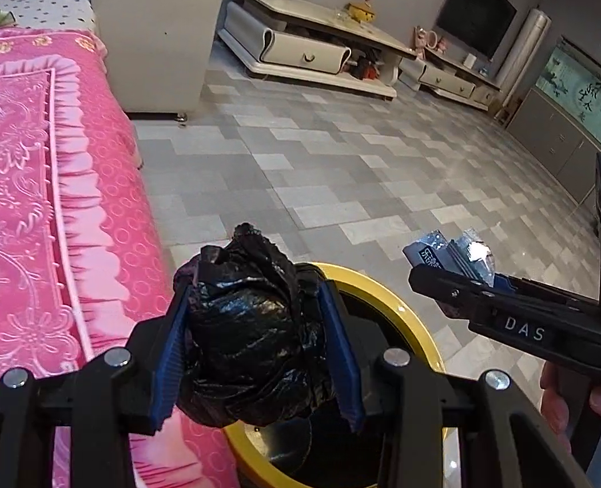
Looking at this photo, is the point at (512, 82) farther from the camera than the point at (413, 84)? yes
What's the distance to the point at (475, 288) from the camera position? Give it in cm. around 17.5 centimetres
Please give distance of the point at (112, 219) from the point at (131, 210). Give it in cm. around 3.0 centimetres
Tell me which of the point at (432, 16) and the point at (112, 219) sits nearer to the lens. the point at (112, 219)
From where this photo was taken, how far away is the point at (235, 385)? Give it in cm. around 9.9 centimetres
